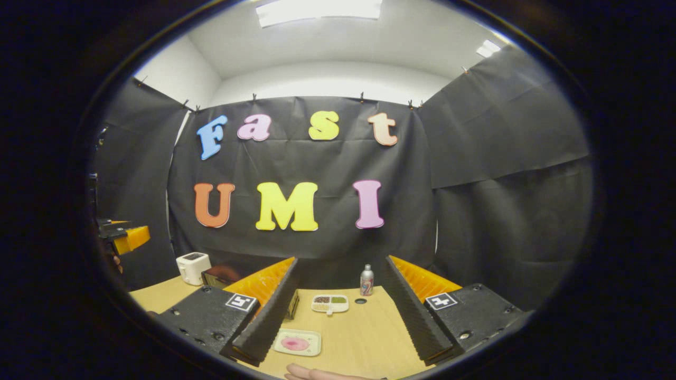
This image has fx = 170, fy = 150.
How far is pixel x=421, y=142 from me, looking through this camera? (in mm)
Estimated at 1079 millimeters.
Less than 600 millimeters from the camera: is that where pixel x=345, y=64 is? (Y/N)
N.
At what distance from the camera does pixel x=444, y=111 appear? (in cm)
Estimated at 84.4 centimeters.
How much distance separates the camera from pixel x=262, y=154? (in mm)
Roughly 953 millimeters.
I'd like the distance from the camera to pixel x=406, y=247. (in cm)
97.7 centimeters or so.
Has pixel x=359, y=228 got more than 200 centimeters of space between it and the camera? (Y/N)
N.
